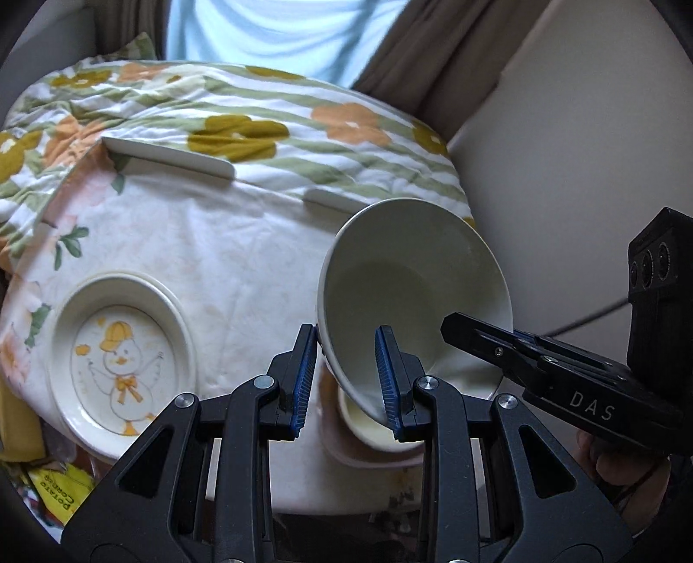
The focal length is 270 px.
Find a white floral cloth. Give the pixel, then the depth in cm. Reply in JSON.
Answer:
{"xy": [225, 260], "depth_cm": 29.6}

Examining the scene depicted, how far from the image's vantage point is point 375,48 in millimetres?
966

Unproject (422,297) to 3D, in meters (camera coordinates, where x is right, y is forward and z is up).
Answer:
(0.045, 0.153, -0.018)

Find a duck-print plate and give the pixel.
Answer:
[117,360]

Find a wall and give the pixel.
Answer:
(585, 152)

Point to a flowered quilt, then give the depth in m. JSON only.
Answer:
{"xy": [260, 108], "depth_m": 0.740}

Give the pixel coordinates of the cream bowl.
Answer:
[368, 429]

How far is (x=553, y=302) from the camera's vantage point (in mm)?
603

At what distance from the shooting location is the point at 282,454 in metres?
0.213

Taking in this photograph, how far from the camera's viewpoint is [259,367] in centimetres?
25.5

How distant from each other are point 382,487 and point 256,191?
41.5 centimetres

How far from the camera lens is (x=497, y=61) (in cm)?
81.0

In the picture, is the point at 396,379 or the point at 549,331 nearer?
the point at 396,379

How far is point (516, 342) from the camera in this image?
0.358 ft

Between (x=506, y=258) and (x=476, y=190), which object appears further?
(x=476, y=190)

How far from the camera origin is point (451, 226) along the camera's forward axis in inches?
5.72

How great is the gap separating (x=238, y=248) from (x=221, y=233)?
3.3 cm

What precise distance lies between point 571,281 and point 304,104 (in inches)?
41.18

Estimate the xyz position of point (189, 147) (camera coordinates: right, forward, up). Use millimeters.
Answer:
(-420, 568, 317)

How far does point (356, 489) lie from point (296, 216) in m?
0.354

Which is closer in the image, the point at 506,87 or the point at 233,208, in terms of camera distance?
the point at 233,208

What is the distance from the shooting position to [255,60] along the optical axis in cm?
101.1
